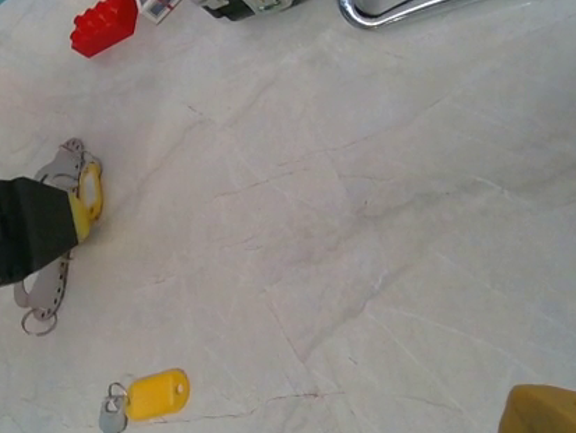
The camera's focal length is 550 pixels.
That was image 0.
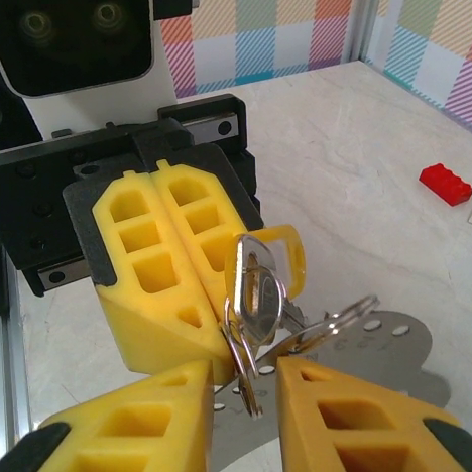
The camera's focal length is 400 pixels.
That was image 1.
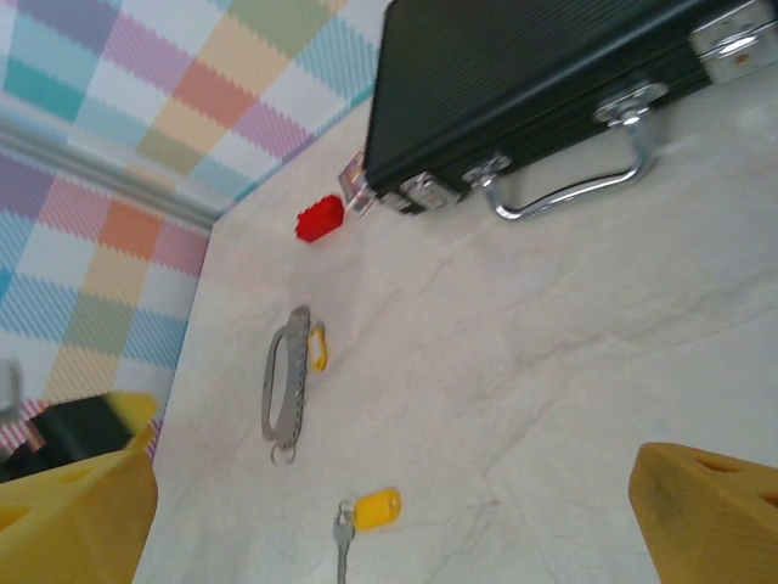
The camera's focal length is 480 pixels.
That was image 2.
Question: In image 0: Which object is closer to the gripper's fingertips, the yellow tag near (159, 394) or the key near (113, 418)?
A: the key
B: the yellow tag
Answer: B

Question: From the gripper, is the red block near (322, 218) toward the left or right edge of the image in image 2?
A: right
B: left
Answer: B

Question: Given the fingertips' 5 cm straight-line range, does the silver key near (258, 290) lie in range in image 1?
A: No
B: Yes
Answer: B

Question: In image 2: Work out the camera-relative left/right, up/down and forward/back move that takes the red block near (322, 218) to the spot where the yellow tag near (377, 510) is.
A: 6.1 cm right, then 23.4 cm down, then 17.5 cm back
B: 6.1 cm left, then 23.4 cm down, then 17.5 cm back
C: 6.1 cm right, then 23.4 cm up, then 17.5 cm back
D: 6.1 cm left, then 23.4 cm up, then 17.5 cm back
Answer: A

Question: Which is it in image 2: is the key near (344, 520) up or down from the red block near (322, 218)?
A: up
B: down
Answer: B

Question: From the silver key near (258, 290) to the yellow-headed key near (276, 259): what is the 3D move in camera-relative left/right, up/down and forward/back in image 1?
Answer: 0.6 cm right, then 0.6 cm up, then 1.5 cm forward

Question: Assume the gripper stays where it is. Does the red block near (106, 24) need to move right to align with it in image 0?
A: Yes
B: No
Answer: A

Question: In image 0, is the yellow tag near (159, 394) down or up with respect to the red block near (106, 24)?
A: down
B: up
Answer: A

